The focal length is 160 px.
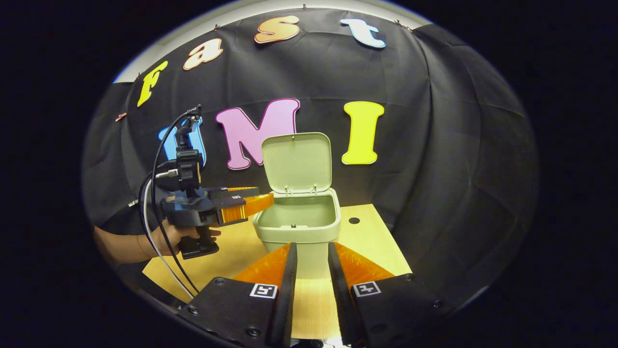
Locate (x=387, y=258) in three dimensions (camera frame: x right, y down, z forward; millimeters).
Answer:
(260, 300, 404)

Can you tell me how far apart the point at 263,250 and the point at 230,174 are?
0.407 metres

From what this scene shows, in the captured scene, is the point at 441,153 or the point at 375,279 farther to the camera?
the point at 441,153

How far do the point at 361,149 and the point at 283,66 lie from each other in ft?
1.571

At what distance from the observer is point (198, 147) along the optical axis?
0.568 m

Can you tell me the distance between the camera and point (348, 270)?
91 mm

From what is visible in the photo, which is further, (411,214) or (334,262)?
(411,214)

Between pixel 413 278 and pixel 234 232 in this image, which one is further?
pixel 234 232

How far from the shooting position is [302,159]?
0.410m

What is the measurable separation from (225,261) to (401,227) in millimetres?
851

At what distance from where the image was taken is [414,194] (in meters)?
0.632

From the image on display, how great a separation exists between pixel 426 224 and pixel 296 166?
0.645 m

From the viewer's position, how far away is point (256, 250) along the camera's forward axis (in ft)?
1.708

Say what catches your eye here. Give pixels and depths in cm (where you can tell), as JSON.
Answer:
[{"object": "garbage bin", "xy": [297, 227]}, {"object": "wooden tabletop", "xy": [372, 246], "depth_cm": 47.8}]

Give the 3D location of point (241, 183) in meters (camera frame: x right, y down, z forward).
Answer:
(-0.316, 0.025, 0.685)

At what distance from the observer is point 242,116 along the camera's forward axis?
0.517 metres

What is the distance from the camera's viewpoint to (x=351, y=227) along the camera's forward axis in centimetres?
60.5

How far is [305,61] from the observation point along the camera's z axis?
0.410 meters
